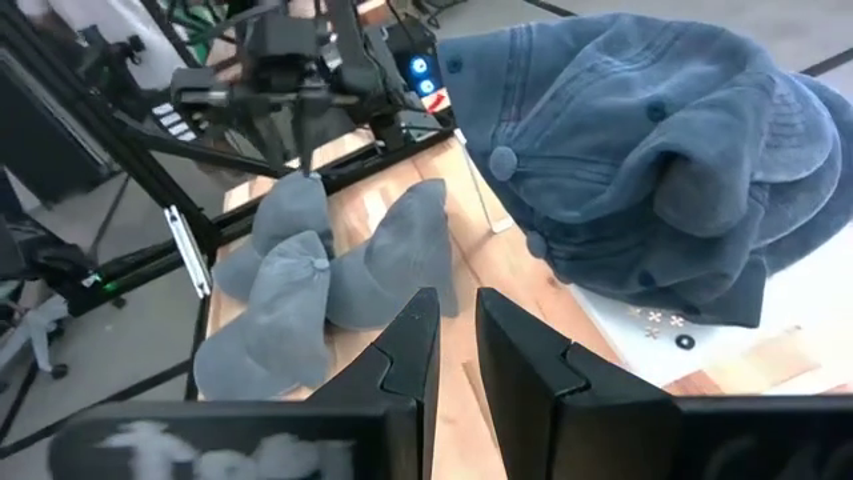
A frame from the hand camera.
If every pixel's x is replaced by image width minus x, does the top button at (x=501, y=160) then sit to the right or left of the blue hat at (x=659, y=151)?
right
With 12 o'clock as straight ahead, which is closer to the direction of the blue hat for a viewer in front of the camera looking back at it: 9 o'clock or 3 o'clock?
9 o'clock
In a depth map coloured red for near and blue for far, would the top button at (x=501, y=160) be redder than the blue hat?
no
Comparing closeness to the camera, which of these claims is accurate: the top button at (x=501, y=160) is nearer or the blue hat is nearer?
the blue hat is nearer
